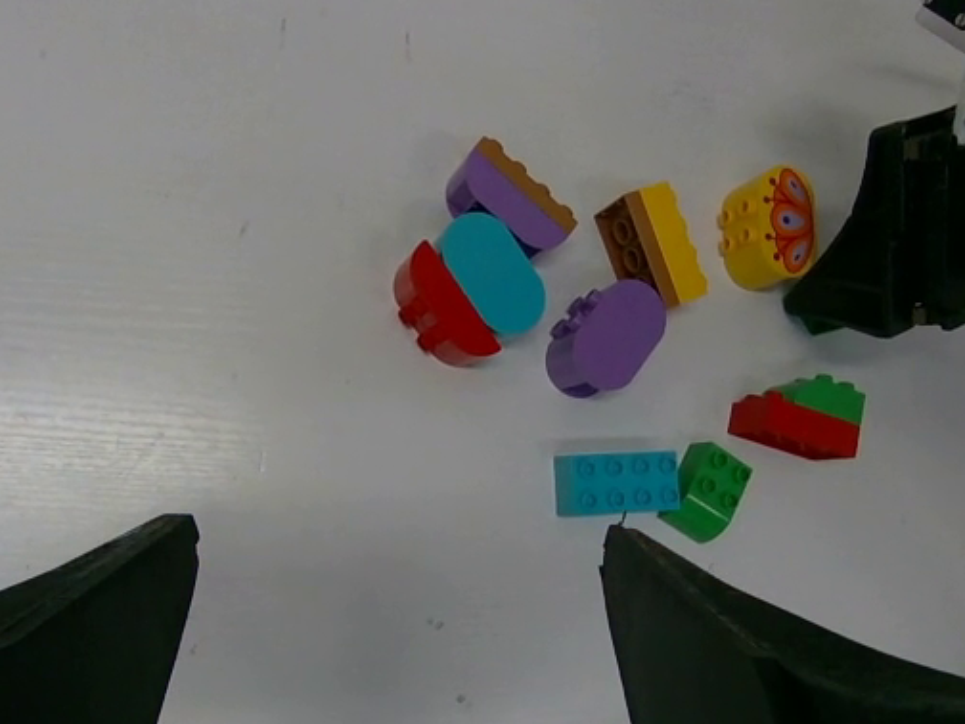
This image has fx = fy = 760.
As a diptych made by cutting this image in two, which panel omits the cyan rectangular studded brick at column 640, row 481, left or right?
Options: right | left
left
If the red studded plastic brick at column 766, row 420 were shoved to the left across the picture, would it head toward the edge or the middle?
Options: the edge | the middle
the middle
